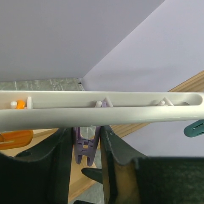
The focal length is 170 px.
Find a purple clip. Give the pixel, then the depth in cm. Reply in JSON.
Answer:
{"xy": [85, 146], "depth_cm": 14.0}

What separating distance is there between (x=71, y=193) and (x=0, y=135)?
1.477ft

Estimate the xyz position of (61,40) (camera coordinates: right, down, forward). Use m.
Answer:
(-0.135, -0.200, 0.539)

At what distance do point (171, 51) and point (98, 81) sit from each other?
1.203 feet

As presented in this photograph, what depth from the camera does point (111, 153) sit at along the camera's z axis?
0.252 ft

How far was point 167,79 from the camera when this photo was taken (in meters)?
0.681

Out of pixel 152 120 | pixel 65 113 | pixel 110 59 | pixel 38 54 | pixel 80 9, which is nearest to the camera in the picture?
pixel 65 113

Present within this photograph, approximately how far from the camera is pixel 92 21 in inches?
21.16

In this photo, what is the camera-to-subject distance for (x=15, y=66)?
531 millimetres

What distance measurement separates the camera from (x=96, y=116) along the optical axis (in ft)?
0.337

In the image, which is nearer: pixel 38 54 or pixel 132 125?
pixel 132 125

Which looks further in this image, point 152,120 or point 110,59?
point 110,59

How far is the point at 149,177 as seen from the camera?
0.031 metres

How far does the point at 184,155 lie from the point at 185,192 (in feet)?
2.512

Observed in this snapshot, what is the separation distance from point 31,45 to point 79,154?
449 millimetres

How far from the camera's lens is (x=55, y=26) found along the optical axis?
1.539 feet

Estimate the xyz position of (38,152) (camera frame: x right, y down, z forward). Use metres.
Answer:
(-0.029, 0.023, 0.074)

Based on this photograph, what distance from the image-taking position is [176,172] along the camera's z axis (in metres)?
0.032
